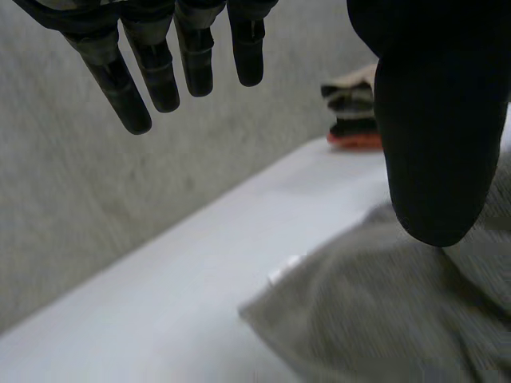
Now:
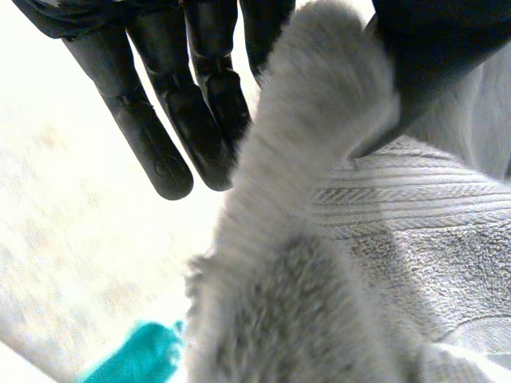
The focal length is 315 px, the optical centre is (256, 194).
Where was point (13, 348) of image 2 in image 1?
out of view
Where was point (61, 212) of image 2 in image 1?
out of view
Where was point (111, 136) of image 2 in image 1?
out of view
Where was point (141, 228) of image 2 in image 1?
out of view
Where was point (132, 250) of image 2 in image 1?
out of view
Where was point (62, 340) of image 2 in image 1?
out of view
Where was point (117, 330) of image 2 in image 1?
out of view
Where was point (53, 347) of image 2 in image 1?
out of view
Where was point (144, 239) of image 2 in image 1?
out of view
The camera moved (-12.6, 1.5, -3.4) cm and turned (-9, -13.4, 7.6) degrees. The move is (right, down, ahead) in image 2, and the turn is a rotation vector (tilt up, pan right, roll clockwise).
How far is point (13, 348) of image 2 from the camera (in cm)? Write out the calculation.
Same point in image 1: out of view, so can't triangulate
Depth by eye ≈ 59.9 cm
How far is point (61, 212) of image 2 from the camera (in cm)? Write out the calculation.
Same point in image 1: out of view, so can't triangulate
Depth by eye ≈ 61.1 cm
